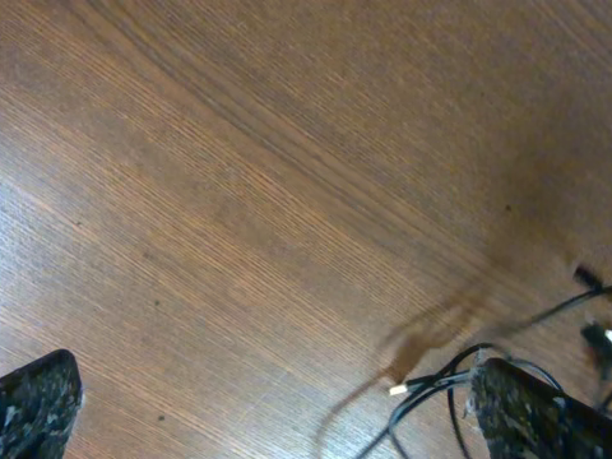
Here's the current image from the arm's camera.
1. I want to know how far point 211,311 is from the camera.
Roughly 26.2 cm
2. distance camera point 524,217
Roughly 27.1 cm
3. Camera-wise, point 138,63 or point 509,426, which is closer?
Point 509,426
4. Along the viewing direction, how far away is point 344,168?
Roughly 25.5 cm
